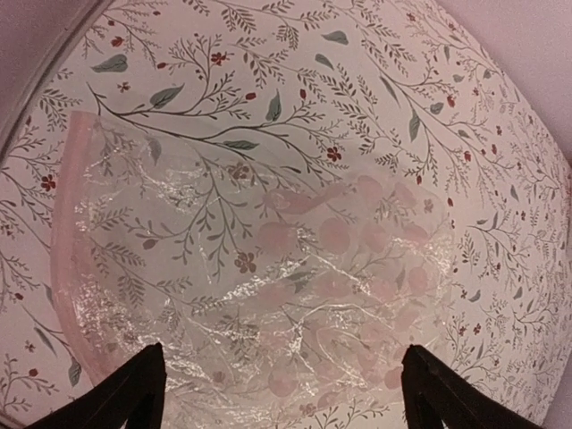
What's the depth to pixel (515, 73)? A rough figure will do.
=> 0.40 m.
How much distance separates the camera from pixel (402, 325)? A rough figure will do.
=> 0.29 m.
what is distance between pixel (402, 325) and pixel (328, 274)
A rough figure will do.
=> 0.11 m.
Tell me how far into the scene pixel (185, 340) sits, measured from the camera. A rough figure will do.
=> 0.23 m.
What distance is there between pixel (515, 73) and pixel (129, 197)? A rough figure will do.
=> 0.61 m.
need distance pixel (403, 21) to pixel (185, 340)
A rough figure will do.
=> 0.44 m.
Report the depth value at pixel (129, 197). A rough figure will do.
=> 0.22 m.
